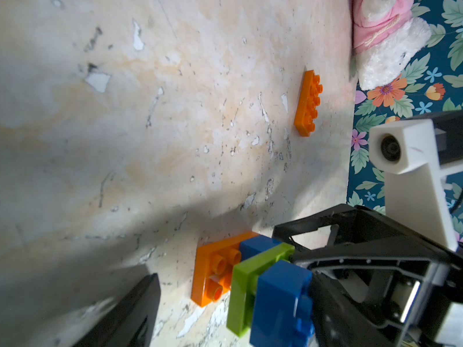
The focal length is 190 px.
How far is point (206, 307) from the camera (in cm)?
13.2
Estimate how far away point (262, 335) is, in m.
0.09
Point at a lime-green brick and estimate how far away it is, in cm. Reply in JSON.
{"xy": [249, 269], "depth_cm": 10.0}
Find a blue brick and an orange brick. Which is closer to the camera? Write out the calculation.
Blue brick: at (282, 327), depth ≈ 8.5 cm
Orange brick: at (309, 100), depth ≈ 22.1 cm
Comparison: 8.5 < 22.1
Answer: blue brick
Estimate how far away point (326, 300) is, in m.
0.08
